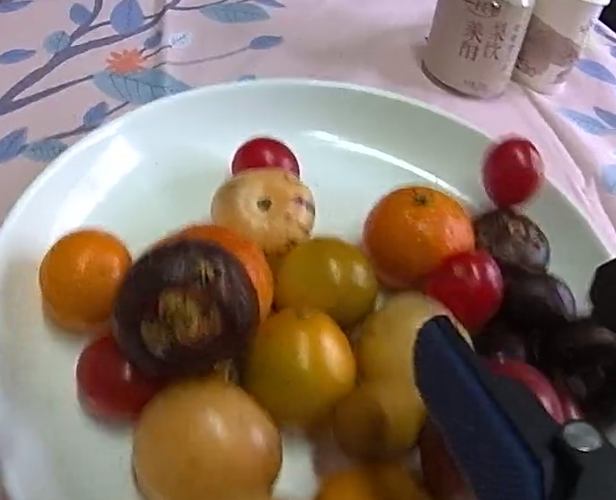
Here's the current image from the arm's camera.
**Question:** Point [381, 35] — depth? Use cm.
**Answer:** 38.5 centimetres

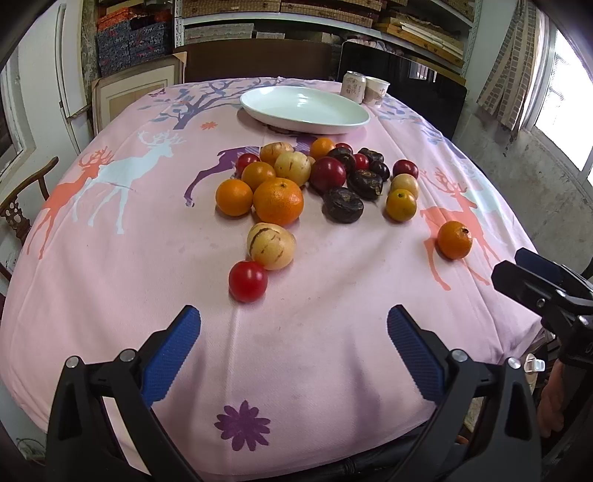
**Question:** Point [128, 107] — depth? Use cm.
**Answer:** 42.6 centimetres

